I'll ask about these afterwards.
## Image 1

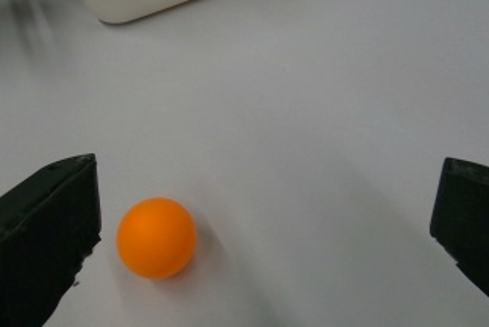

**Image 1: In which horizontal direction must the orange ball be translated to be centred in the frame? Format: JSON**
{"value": "right"}

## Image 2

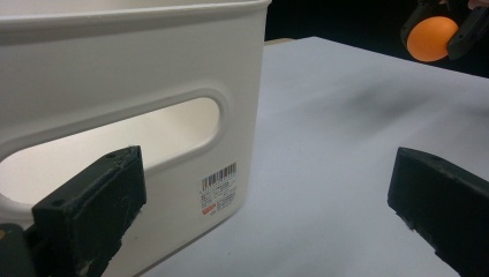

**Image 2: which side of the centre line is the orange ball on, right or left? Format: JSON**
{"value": "right"}

